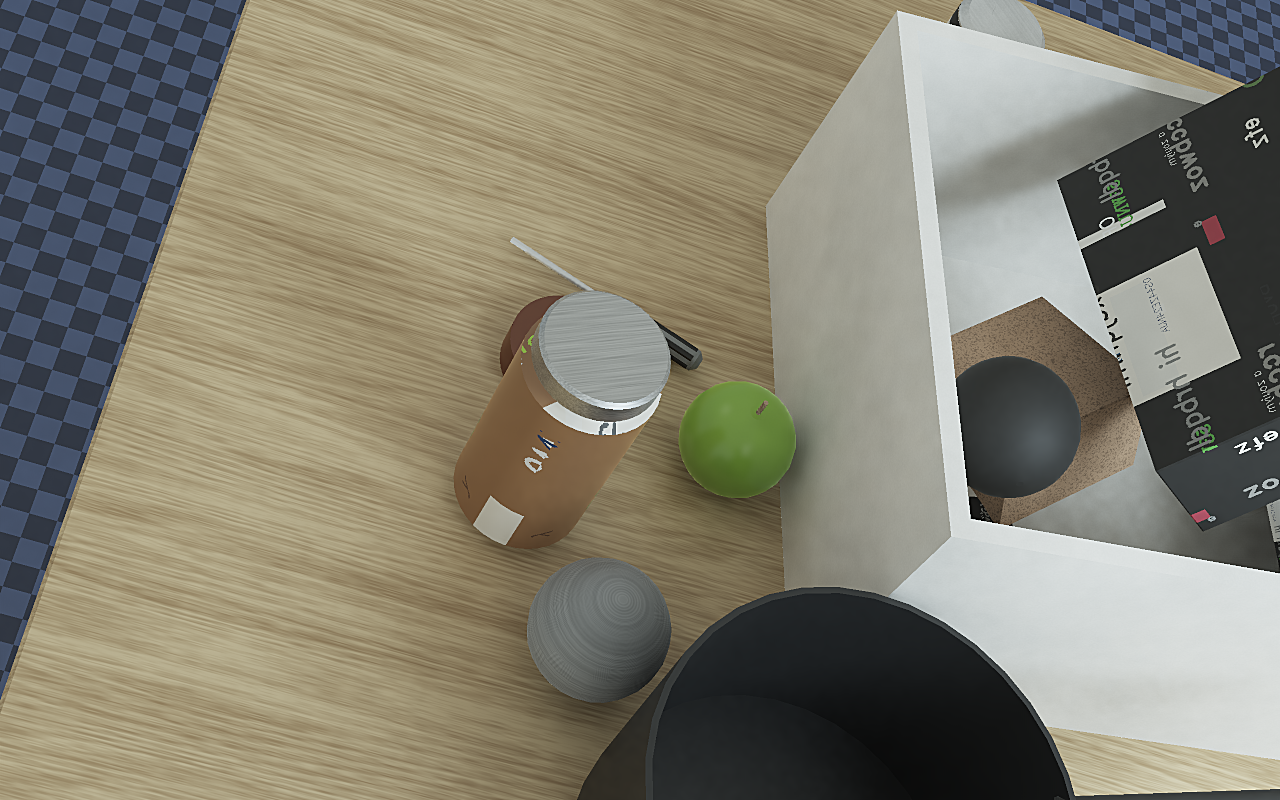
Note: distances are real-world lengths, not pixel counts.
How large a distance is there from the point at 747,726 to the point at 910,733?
0.08m

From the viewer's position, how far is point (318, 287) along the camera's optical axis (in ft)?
3.17

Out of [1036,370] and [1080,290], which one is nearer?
[1036,370]

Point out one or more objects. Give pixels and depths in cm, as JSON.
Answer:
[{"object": "jar", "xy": [561, 418], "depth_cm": 82.9}]

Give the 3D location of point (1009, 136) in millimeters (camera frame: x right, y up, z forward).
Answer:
(200, 142, 1033)

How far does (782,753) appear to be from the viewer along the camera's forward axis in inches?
36.10

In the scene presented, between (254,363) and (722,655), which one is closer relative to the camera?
(722,655)

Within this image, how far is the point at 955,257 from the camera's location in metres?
1.13

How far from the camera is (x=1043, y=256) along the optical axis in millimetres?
1126

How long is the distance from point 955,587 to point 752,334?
24.7 centimetres

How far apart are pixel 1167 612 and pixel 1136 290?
0.16 meters

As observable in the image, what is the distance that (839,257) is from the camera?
98.0 centimetres

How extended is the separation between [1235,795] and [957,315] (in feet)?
1.16

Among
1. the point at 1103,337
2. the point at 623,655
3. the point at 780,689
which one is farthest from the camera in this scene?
the point at 1103,337

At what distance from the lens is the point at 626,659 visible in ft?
2.80

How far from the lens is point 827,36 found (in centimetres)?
119.2

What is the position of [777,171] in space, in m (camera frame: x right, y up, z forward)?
(0.080, 0.134, 1.118)

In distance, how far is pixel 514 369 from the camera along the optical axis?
0.85 meters
